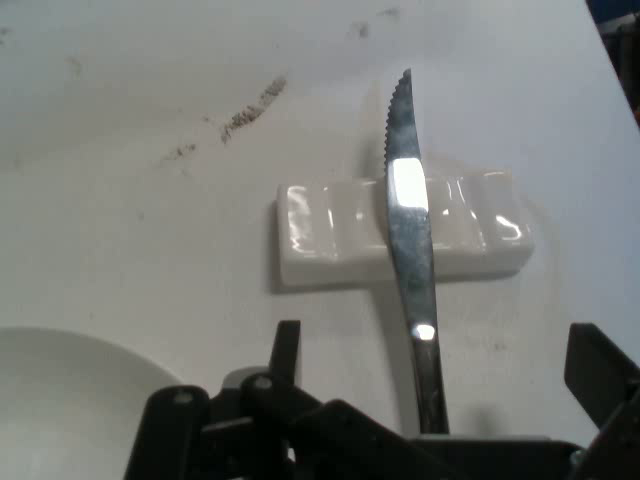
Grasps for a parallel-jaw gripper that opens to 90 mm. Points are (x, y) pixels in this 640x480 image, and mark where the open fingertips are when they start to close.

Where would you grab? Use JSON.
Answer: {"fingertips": [[323, 165], [469, 305]]}

